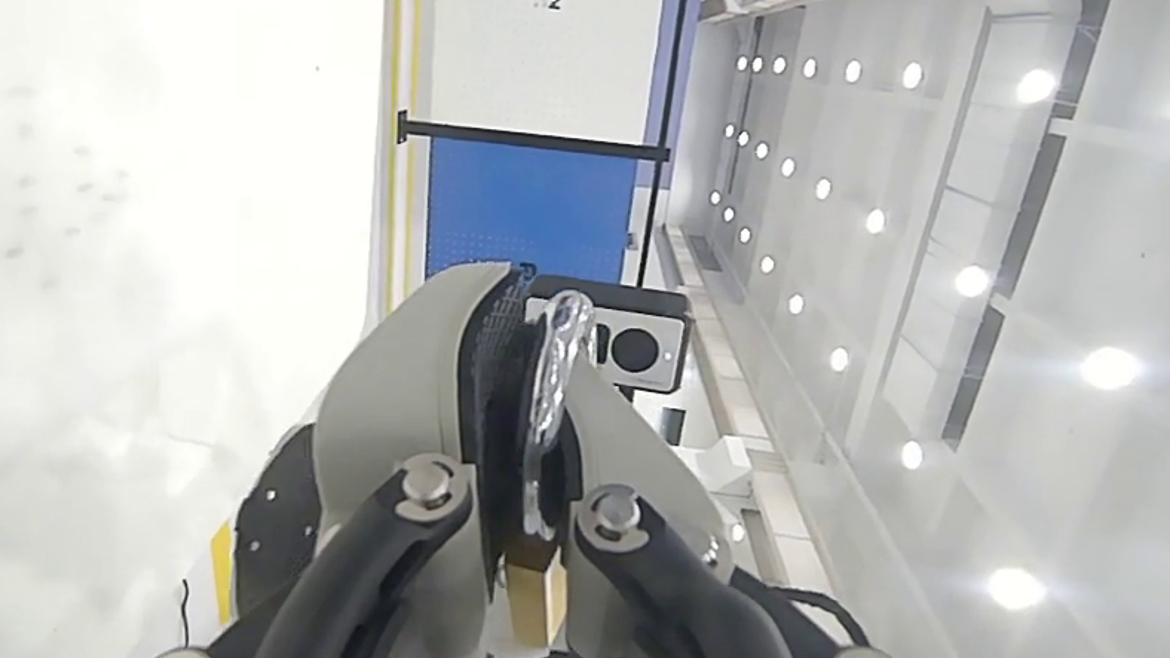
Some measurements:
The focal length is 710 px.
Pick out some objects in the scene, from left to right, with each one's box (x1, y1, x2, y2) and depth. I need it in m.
blue barrier panel: [425, 138, 635, 282]; 3.168 m
ceiling light: [987, 567, 1048, 612]; 7.246 m
ceiling light: [1081, 346, 1142, 391]; 6.571 m

